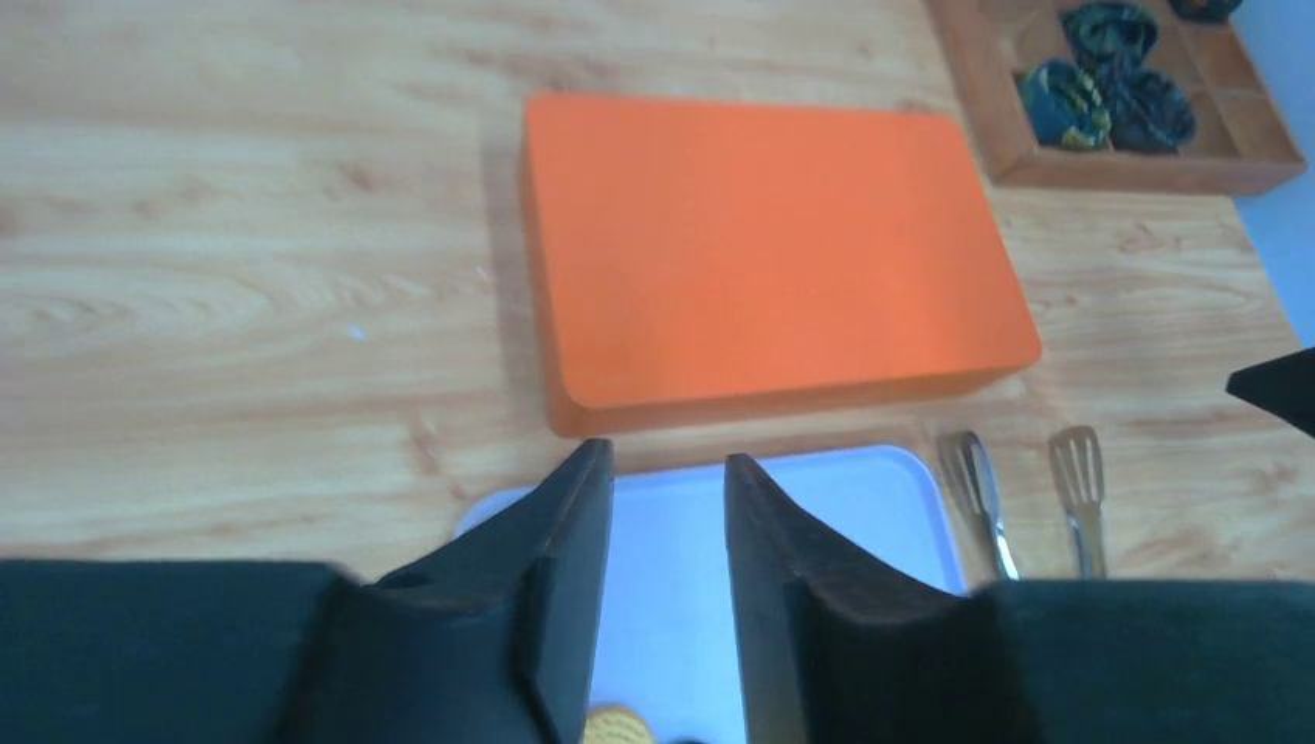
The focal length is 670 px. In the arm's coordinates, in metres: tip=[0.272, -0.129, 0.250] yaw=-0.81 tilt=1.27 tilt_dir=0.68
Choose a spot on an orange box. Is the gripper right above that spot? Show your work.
Orange box: pixel (774, 272)
Spot straight below the gripper: (553, 572)
Error right in the image ≈ 0.110 m
Error up in the image ≈ 0.171 m
Image right, in the arm's axes = (cos(yaw), sin(yaw)) = (cos(-0.81), sin(-0.81)) = (0.689, -0.724)
Image up, in the arm's axes = (-sin(yaw), cos(yaw)) = (0.724, 0.689)
Move = error right × image right + error up × image up = 0.110 × (0.689, -0.724) + 0.171 × (0.724, 0.689) = (0.200, 0.038) m
Goal = tip + move = (0.272, -0.129) + (0.200, 0.038) = (0.472, -0.091) m
Length of the move = √(0.200² + 0.038²) = 0.204 m
Lined up (within 0.02 m)? 0.204 ≥ 0.02, so no
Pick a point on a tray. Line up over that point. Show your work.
Tray: pixel (664, 662)
Spot straight below the gripper: (553, 572)
Error right in the image ≈ 0.064 m
Error up in the image ≈ -0.046 m
Image right, in the arm's axes = (cos(yaw), sin(yaw)) = (cos(-0.81), sin(-0.81)) = (0.689, -0.724)
Image up, in the arm's axes = (-sin(yaw), cos(yaw)) = (0.724, 0.689)
Move = error right × image right + error up × image up = 0.064 × (0.689, -0.724) + (-0.046) × (0.724, 0.689) = (0.011, -0.078) m
Goal = tip + move = (0.272, -0.129) + (0.011, -0.078) = (0.283, -0.207) m
Length of the move = √(0.011² + (-0.078)²) = 0.079 m
Lined up before the move (within 0.02 m)? 0.079 ≥ 0.02, so no
